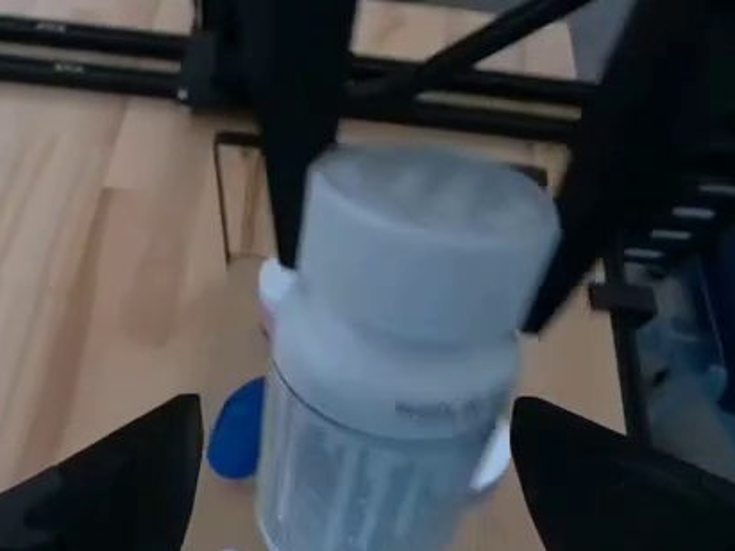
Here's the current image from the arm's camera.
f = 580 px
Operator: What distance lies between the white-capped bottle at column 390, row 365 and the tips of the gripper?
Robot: around 1.8cm
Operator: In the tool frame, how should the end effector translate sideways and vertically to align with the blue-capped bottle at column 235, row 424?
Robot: 5.4cm left / 10.6cm down
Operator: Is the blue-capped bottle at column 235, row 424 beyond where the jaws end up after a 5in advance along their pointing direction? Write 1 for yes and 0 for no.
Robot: 1
